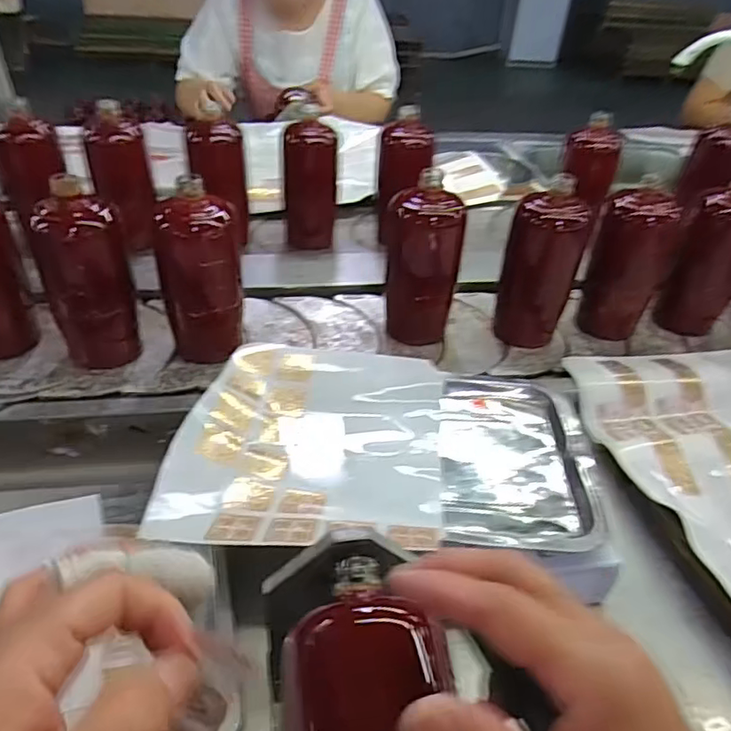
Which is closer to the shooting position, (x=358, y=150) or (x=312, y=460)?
(x=312, y=460)

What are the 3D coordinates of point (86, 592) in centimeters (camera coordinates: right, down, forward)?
(-9.3, 7.6, 19.0)

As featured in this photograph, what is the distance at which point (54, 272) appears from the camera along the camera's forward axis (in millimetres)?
532

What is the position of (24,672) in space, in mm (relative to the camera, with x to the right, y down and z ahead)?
(-100, 90, 167)

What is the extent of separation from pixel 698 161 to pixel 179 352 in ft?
2.829

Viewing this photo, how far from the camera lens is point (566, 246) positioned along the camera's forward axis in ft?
1.996

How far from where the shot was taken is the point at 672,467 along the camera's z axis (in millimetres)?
546

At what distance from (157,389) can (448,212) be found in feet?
1.130

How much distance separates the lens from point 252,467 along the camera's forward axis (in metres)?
0.457

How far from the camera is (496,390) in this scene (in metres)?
0.558

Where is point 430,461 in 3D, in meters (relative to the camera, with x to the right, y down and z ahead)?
(0.056, 0.082, 0.488)

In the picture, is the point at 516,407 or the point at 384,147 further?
the point at 384,147

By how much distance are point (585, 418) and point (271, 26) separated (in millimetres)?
1120

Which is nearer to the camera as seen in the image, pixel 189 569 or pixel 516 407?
pixel 189 569

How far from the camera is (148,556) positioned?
0.754 feet

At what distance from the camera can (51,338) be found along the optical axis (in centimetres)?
62.8

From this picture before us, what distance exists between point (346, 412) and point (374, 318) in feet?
0.674

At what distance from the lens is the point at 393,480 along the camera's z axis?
46.5 cm

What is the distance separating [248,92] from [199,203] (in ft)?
3.160

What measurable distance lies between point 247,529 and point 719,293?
62.3 centimetres

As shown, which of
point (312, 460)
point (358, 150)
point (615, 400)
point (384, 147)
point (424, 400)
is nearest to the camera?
point (312, 460)

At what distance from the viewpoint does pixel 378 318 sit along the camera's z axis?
2.307 feet

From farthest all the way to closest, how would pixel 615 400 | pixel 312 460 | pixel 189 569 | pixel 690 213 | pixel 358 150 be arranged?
pixel 358 150, pixel 690 213, pixel 615 400, pixel 312 460, pixel 189 569
